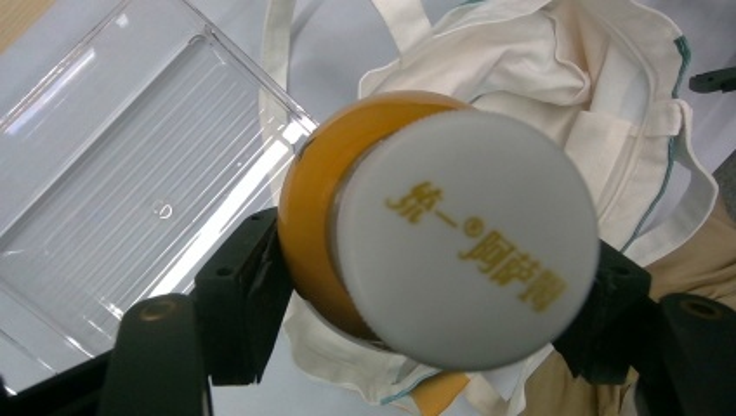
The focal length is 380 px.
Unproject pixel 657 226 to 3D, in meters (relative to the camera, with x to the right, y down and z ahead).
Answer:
(0.260, 0.016, 0.337)

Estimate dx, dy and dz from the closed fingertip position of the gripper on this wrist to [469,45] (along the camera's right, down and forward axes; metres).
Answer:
(0.059, -0.118, 0.140)

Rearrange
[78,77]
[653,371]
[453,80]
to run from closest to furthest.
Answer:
[653,371] < [453,80] < [78,77]

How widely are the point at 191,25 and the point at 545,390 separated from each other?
1.506ft

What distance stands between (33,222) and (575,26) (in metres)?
0.45

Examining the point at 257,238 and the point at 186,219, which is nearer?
the point at 257,238

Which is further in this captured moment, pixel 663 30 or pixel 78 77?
pixel 78 77

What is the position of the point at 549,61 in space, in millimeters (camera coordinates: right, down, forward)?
(139, -113, 288)

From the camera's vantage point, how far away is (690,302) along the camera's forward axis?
2.70 inches

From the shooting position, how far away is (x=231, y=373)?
72 millimetres

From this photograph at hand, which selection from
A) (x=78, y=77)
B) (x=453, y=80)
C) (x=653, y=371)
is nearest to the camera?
(x=653, y=371)

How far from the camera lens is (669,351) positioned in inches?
2.43

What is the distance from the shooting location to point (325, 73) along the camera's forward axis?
313 millimetres

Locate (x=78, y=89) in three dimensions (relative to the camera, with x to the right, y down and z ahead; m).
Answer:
(-0.226, -0.093, 0.292)

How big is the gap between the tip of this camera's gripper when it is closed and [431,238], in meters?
0.06

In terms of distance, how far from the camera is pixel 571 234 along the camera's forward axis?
0.06 meters

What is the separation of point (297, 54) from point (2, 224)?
0.874 feet

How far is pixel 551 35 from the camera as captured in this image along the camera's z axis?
0.28 m

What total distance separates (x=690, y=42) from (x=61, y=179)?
545mm

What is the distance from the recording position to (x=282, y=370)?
320mm

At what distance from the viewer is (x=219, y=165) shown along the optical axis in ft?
1.01

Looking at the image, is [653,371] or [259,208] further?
[259,208]

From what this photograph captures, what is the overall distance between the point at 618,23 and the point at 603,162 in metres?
0.10

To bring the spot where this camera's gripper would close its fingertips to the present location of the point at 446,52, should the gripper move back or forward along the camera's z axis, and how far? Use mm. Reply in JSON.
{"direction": "forward", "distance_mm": 142}

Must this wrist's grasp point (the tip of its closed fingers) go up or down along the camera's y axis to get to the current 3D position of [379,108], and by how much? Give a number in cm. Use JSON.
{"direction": "up", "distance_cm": 2.9}

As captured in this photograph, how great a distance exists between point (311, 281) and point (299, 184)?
21mm

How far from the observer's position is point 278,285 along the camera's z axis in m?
0.09
